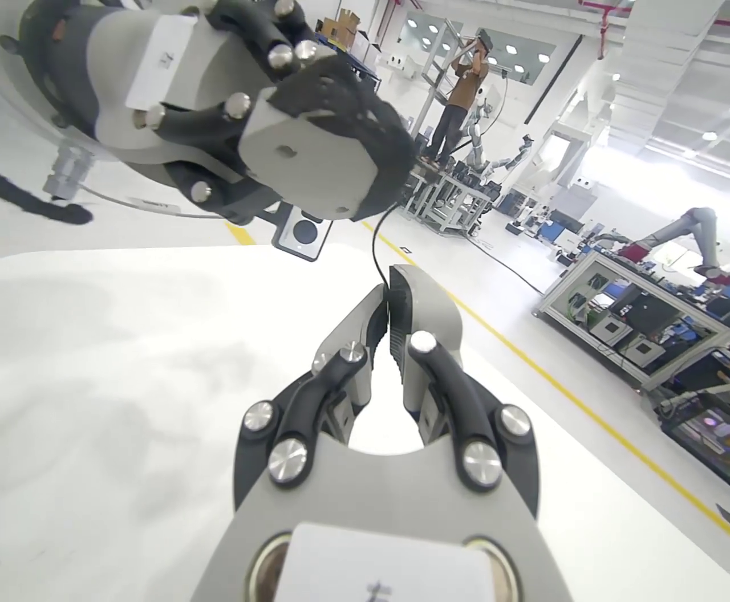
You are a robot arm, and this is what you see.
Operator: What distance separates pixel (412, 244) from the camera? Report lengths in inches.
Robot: 123.2
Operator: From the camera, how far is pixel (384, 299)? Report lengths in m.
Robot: 0.116
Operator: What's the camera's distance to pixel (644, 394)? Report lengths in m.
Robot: 2.450
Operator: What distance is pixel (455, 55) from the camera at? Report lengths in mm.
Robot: 3740
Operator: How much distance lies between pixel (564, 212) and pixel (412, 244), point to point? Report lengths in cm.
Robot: 475.5
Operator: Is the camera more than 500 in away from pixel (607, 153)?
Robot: nope
